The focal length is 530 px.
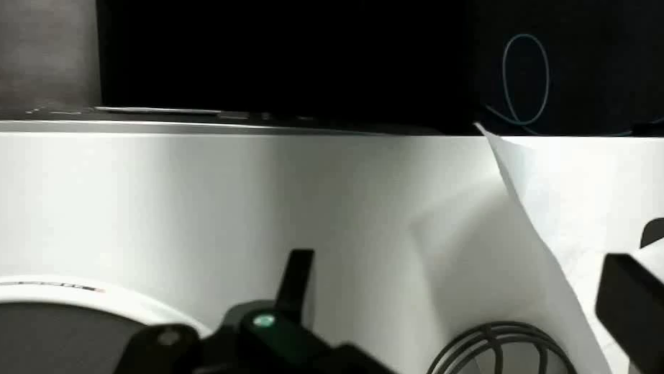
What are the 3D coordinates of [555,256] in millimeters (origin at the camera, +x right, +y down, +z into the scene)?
(218, 68, 504)

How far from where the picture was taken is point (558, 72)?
135.4 cm

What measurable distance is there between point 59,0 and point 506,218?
3.711 ft

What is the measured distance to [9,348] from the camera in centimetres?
43.0

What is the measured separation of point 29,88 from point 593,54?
1363 millimetres

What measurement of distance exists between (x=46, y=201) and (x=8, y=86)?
94.7 cm

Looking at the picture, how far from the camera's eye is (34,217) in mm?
442

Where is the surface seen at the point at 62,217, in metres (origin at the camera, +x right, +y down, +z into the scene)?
(-0.221, 0.025, 0.444)

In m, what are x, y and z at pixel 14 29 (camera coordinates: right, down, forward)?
(-0.691, -0.341, 1.206)

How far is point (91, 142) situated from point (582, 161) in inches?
17.38

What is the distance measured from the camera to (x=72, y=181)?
1.452 feet

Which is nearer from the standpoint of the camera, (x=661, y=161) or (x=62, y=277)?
(x=62, y=277)

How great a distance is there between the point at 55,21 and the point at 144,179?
95.5 centimetres

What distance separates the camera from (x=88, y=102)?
124.4 centimetres

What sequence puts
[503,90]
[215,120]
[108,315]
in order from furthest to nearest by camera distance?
[503,90]
[215,120]
[108,315]

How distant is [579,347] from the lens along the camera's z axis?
520 millimetres

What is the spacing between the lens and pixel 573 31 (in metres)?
1.349

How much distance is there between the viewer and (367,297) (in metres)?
0.488

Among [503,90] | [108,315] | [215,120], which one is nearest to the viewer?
[108,315]

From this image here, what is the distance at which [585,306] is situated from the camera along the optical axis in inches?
20.41

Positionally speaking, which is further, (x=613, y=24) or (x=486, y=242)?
(x=613, y=24)

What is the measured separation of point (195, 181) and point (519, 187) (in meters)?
0.295

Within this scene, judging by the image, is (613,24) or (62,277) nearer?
(62,277)
